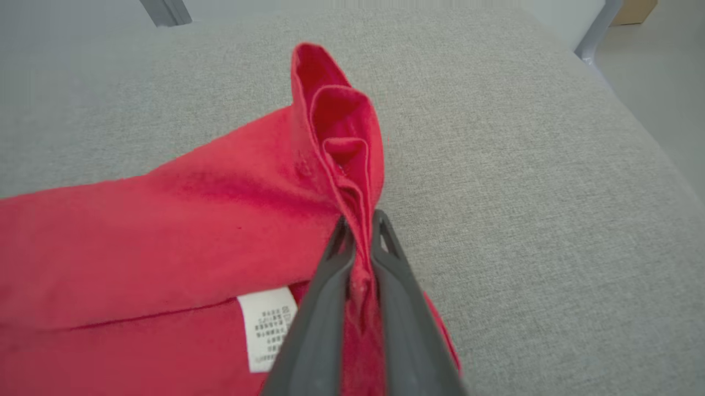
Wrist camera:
1. Locate the garment and estimate the distance from the camera (cm).
[164, 230], 14.1 cm
2. How far does the camera sit from pixel [484, 303] (cm)?
13.9
